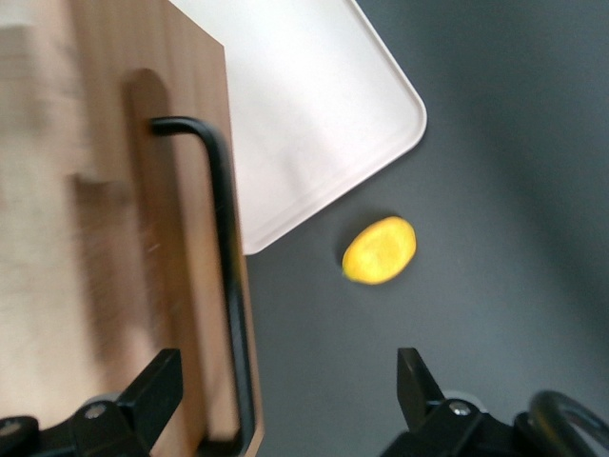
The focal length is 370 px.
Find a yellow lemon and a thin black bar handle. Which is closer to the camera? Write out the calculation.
Yellow lemon: at (382, 251), depth: about 38.1 cm
Thin black bar handle: at (176, 124), depth: about 16.9 cm
Depths: 16.9 < 38.1
Closer: thin black bar handle
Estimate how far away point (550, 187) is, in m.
0.373
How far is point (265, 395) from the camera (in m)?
0.479
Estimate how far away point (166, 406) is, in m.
0.126
